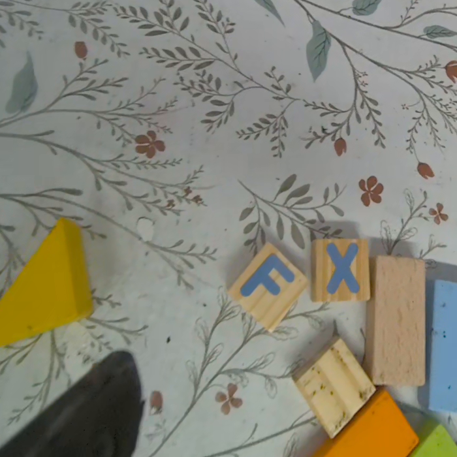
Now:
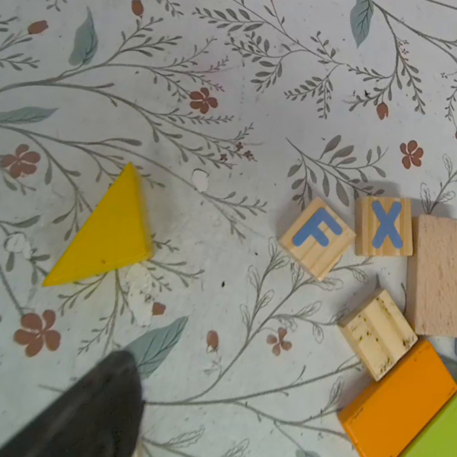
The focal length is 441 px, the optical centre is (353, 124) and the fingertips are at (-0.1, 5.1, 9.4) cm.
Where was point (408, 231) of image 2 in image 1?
[365, 274]
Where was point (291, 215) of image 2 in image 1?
[242, 262]
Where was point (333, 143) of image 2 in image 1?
[288, 183]
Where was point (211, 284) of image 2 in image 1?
[156, 341]
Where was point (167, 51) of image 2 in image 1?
[111, 94]
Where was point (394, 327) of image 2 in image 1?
[350, 378]
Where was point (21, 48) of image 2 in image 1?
out of view
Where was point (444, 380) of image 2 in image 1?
[404, 432]
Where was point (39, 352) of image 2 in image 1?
out of view
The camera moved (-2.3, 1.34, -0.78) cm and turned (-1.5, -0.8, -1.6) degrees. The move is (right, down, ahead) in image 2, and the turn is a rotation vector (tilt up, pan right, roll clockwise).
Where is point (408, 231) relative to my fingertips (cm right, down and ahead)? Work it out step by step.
Match in image 1: (365, 274)
Lens distortion: small
With the camera's turn undone = (365, 274) rotated by (1.5, 0.8, 1.6) degrees = (367, 262)
Disparity in x = 367 − 408 = -41 px
Pixels from centre = 367 − 353 = 14 px
Depth = (focal length × move right − pixels from centre × move ahead) ÷ disparity = (441 × (-2.3) − 14 × (-0.78)) ÷ (-41) = (-1014.3 − (-10.92)) ÷ (-41) = -1003.38 ÷ (-41) = 24.5 cm
Right of the camera ≈ 3.0 cm
Down from the camera ≈ 5.6 cm
From the fingertips = (right, down, depth) − fingertips = (3.0, 5.6, 24.5) − (-0.1, 5.1, 9.4) = (3.1, 0.5, 15.1) cm
Is that point where the fingertips would close? no
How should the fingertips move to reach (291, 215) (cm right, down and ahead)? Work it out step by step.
Match in image 1: (242, 262)
Lens distortion: small
With the camera's turn undone = (242, 262) rotated by (1.5, 0.8, 1.6) degrees = (246, 246)
Disparity in x = 246 − 291 = -45 px
Pixels from centre = 246 − 353 = -107 px
Depth = (focal length × move right − pixels from centre × move ahead) ÷ disparity = (441 × (-2.3) − (-107) × (-0.78)) ÷ (-45) = (-1014.3 − 83.46) ÷ (-45) = -1097.76 ÷ (-45) = 24.4 cm
Right of the camera ≈ -3.4 cm
Down from the camera ≈ 4.7 cm
From the fingertips = (right, down, depth) − fingertips = (-3.4, 4.7, 24.4) − (-0.1, 5.1, 9.4) = (-3.3, -0.4, 15.0) cm
Is that point where the fingertips would close? no
